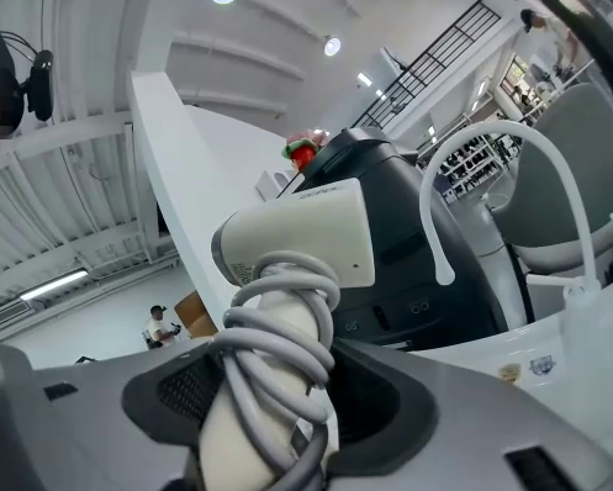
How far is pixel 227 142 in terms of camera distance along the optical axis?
217.3 centimetres

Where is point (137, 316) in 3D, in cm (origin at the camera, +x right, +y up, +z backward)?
(-320.9, -139.8, -259.1)

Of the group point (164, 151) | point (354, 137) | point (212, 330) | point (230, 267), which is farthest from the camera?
point (212, 330)

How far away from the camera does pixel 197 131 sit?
2.334ft

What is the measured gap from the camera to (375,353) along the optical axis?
0.266ft

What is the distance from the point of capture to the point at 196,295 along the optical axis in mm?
1347

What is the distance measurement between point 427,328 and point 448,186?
17.619 ft

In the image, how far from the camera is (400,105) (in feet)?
13.870

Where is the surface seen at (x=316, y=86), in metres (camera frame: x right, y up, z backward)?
(0.423, 4.576, -4.486)

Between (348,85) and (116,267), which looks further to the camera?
(348,85)

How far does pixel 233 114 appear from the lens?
4.187 meters

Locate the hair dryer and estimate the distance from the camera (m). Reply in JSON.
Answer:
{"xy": [301, 242], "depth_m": 0.116}

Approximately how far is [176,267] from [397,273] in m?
4.346

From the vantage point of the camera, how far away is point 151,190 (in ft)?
5.463

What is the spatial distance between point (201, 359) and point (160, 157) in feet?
2.564

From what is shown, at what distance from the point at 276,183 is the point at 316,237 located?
6.664 feet

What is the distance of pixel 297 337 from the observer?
0.082 m

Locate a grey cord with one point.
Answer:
(281, 328)

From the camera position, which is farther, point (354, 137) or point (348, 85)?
point (348, 85)
